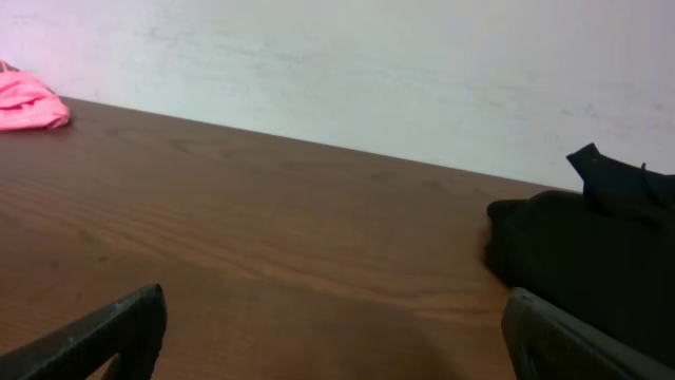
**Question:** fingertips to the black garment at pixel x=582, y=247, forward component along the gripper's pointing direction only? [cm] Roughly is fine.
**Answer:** 17

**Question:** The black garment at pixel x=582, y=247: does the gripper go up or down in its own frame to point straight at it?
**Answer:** down

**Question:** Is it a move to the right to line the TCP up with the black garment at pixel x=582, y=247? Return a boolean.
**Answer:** true

